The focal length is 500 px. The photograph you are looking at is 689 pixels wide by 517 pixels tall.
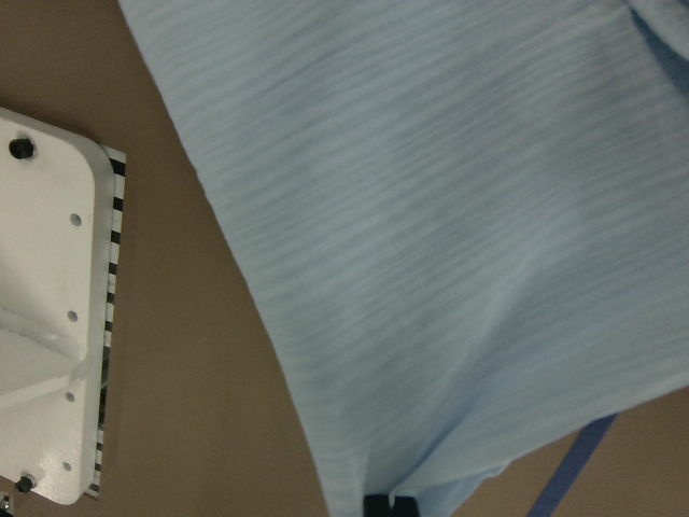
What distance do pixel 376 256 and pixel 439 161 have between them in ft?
0.176

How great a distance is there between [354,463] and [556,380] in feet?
0.324

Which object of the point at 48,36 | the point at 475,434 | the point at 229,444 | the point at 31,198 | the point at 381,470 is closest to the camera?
the point at 381,470

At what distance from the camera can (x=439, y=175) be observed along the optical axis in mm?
232

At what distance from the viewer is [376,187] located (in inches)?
9.29

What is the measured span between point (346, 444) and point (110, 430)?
255 millimetres

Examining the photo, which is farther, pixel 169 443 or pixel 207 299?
pixel 169 443

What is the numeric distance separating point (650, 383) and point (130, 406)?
1.058 feet

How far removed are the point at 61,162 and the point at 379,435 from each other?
9.45 inches

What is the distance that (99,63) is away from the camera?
0.904ft

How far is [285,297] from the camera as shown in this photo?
0.240 m

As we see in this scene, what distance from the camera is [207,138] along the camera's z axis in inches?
9.73

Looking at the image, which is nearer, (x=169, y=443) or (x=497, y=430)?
(x=497, y=430)

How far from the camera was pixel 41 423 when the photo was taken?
1.214 feet

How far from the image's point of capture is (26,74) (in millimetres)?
290

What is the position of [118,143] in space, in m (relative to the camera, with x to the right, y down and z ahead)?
(-0.132, -0.066, 0.290)

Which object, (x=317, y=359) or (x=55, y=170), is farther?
(x=55, y=170)

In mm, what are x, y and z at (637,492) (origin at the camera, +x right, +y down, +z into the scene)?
(155, 125, 262)

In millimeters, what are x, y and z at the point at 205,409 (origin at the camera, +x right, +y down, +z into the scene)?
(-95, 103, 336)

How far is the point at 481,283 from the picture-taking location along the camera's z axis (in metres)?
0.228

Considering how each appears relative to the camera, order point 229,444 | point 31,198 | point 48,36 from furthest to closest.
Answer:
point 229,444 → point 31,198 → point 48,36

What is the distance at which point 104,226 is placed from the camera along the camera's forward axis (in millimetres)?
309

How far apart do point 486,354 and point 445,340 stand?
0.062 ft
